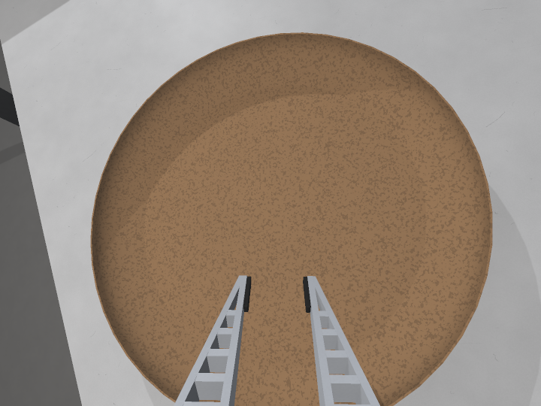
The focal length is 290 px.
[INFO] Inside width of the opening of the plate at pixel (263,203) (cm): 27
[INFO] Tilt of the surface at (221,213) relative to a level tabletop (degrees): 0
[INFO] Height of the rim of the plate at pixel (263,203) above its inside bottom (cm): 3
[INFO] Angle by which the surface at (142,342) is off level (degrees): 50
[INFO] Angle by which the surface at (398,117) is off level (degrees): 27
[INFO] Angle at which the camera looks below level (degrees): 72
